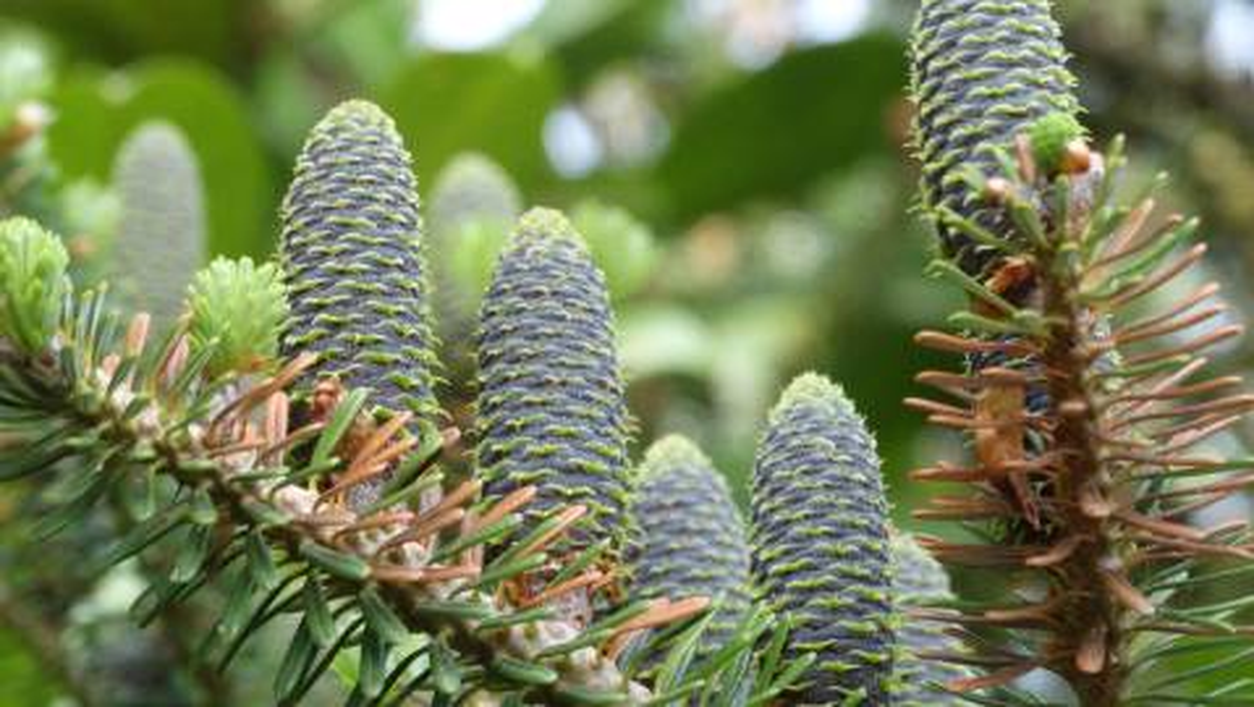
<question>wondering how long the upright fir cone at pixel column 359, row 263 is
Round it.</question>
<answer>It's 6 centimeters long.</answer>
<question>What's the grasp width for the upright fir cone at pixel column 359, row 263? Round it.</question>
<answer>Just about 2 centimeters.</answer>
